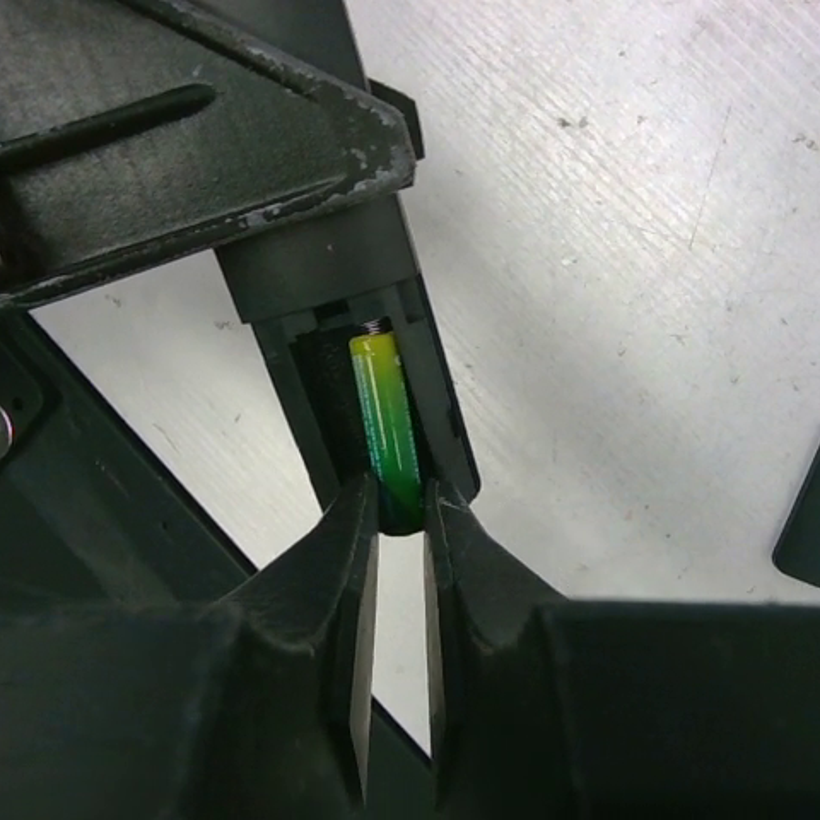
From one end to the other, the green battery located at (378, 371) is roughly 45 millimetres.
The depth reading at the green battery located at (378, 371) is 138 millimetres.
